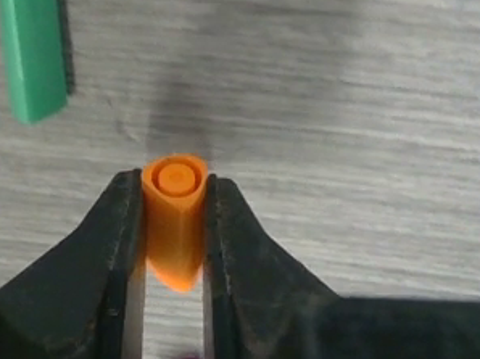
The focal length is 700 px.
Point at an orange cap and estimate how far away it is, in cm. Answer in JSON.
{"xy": [174, 218], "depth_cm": 13.1}
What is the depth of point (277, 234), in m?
0.17
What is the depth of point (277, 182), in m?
0.16
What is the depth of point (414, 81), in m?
0.14
